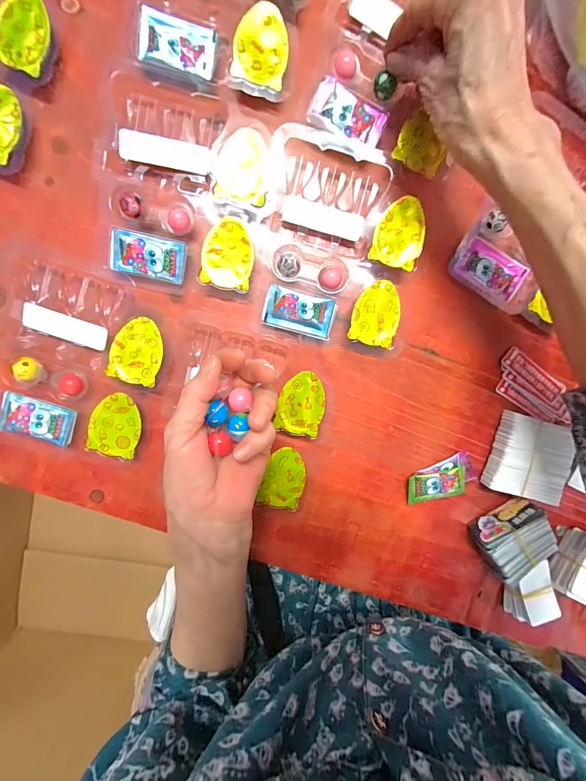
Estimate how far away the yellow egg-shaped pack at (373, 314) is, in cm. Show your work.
Edge pixels: (385, 279), (369, 346)
Physical size: about 5.8 cm
Size in the image = sqrt((385 - 369)^2 + (346 - 279)^2) = 69 px
Focal length: about 320 px
Distance from the camera = focal length * physical size / size in the image = 320 * 5.8 / 69 = 26.9 cm
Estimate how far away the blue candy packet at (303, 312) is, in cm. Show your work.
Edge pixels: (264, 303), (333, 322)
Physical size: about 5.9 cm
Size in the image = sqrt((333 - 264)^2 + (322 - 303)^2) = 72 px
Distance from the camera = focal length * physical size / size in the image = 320 * 5.9 / 72 = 26.2 cm
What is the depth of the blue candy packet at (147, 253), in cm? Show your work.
Edge pixels: (110, 248), (185, 264)
Physical size: about 6.2 cm
Size in the image = sqrt((185 - 110)^2 + (264 - 248)^2) = 77 px
Distance from the camera = focal length * physical size / size in the image = 320 * 6.2 / 77 = 25.8 cm
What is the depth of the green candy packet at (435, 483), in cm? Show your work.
Edge pixels: (406, 490), (465, 479)
Physical size: about 5.4 cm
Size in the image = sqrt((465 - 406)^2 + (490 - 479)^2) = 60 px
Distance from the camera = focal length * physical size / size in the image = 320 * 5.4 / 60 = 28.8 cm
